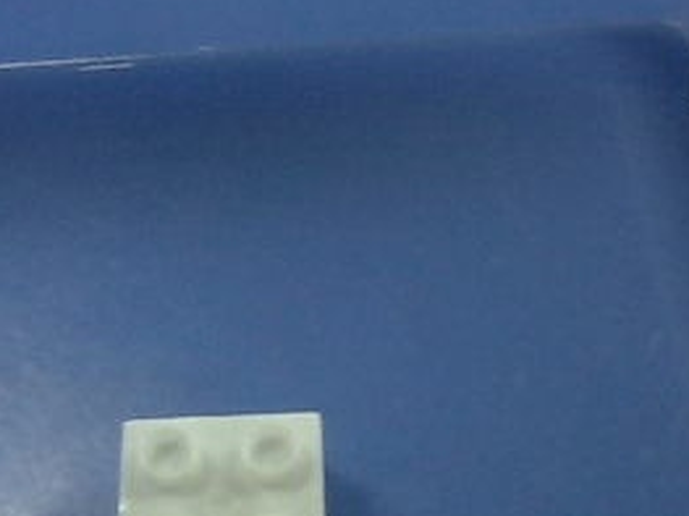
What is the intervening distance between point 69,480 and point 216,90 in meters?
0.09

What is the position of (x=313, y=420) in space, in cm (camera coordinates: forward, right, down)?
(19.6, -0.5, 2.6)

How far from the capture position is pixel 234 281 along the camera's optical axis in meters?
0.24

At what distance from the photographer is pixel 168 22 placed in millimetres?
263

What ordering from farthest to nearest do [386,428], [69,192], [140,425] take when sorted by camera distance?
[69,192]
[386,428]
[140,425]

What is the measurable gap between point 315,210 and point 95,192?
4.4cm

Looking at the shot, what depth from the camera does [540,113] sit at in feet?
0.85

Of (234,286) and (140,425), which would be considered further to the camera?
(234,286)

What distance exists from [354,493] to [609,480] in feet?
0.15

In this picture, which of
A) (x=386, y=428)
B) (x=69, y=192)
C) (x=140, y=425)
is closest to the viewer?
(x=140, y=425)

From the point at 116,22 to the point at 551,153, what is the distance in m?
0.10

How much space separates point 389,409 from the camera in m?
0.22

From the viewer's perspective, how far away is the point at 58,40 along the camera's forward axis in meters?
0.26

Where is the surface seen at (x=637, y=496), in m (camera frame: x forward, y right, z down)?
(0.211, 0.052, 0.042)

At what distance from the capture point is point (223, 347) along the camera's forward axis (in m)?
0.23

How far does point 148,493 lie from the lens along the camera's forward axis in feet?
0.62

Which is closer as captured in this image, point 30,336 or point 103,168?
point 30,336

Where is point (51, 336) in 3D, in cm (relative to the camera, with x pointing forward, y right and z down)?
(22.8, -5.5, 1.5)

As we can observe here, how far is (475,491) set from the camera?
21.2 cm

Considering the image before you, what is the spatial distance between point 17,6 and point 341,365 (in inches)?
4.06

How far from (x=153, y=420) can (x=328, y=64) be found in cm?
10.2

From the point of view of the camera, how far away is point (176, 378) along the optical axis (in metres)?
0.22

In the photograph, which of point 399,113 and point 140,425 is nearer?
point 140,425
